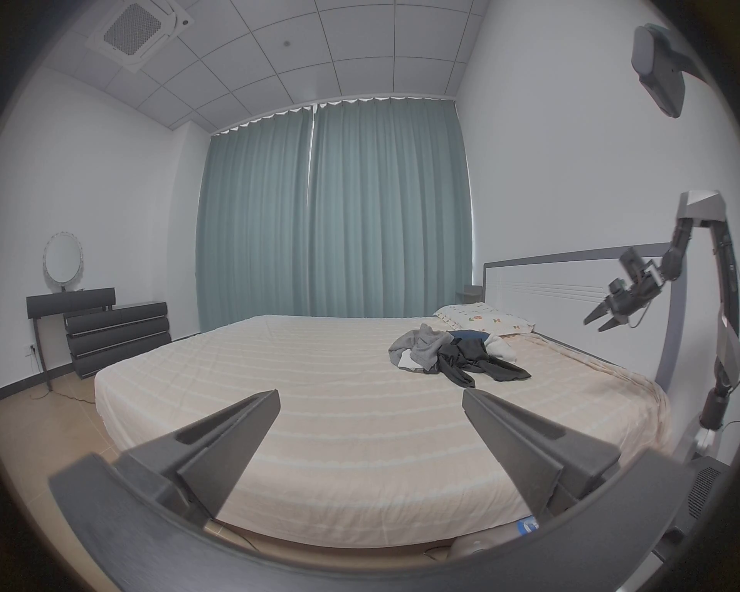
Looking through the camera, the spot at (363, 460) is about 30.6 cm away.
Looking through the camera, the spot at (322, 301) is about 201.9 cm away.
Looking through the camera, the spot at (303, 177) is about 191.9 cm away.
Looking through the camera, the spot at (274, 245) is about 201.2 cm away.
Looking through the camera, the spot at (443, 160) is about 179.8 cm away.
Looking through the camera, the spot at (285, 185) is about 194.4 cm away.
